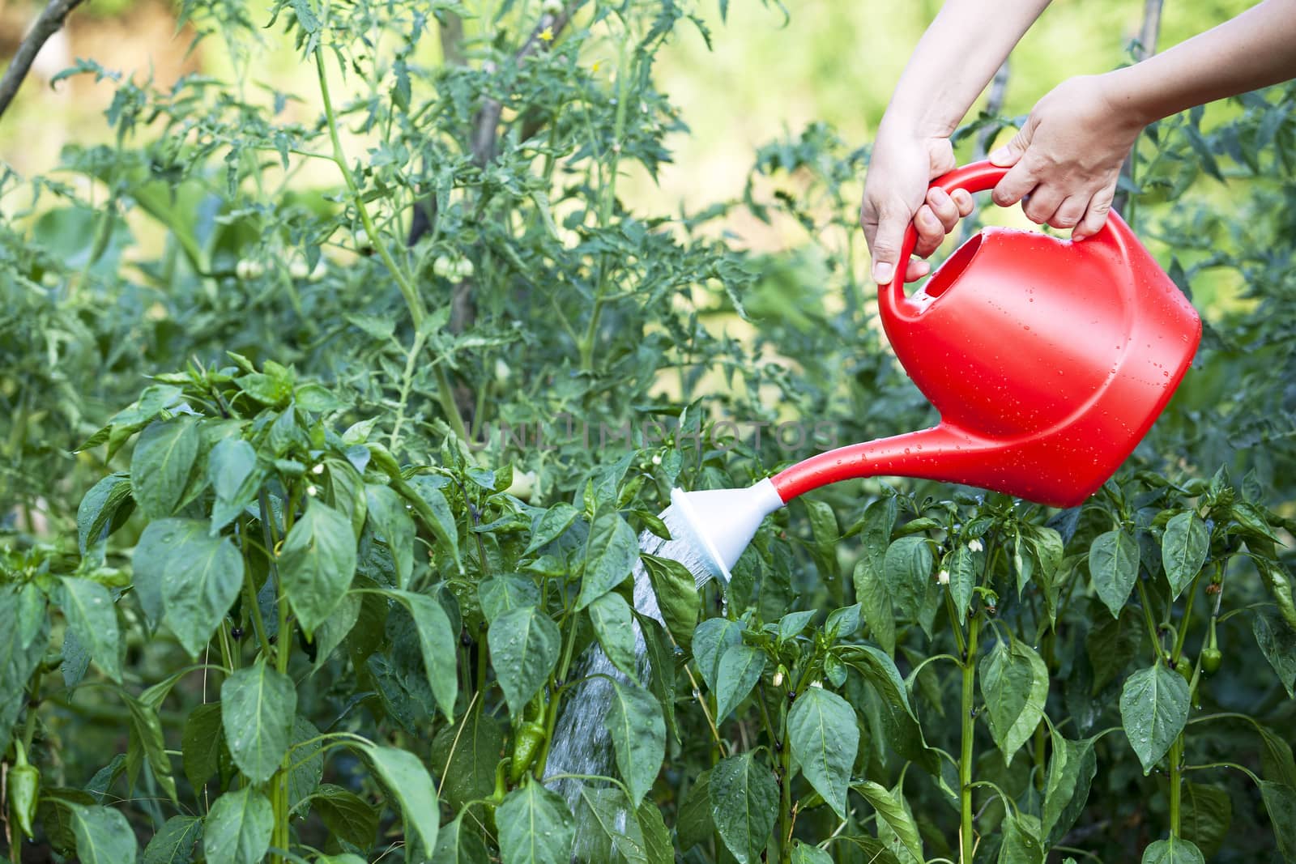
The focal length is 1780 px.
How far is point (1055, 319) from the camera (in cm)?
119.5
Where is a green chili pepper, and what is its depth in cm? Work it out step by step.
Position in the image: (23, 790)
Endpoints: (19, 741), (27, 836)
Apparent span = √((27 - 19)² + (836 - 741)²) = 95 px
True span ≈ 5.5 cm
Distance = focal length · true span / apparent span = 1780 · 5.5 / 95 = 103.1 cm
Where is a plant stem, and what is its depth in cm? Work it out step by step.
Position in the image: (385, 252)
Endpoints: (315, 49), (463, 438)
Apparent span = √((463 - 315)² + (438 - 49)²) = 416 px
True span ≈ 35.1 cm
Distance = focal length · true span / apparent span = 1780 · 35.1 / 416 = 150.2 cm
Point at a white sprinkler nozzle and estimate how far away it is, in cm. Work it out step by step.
Position in the image: (725, 520)
Endpoints: (688, 539), (778, 492)
Apparent span = √((778 - 688)² + (539 - 492)²) = 102 px
True span ≈ 6.8 cm
Distance = focal length · true span / apparent span = 1780 · 6.8 / 102 = 118.7 cm
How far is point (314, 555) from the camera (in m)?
1.02
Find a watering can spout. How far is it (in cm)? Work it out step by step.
Position in the image: (894, 461)
Endpoints: (773, 479), (1001, 446)
Apparent span = √((1001 - 773)² + (479 - 446)²) = 230 px
True span ≈ 16.0 cm
Distance = focal length · true span / apparent span = 1780 · 16.0 / 230 = 123.8 cm
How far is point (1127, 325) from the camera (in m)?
1.19
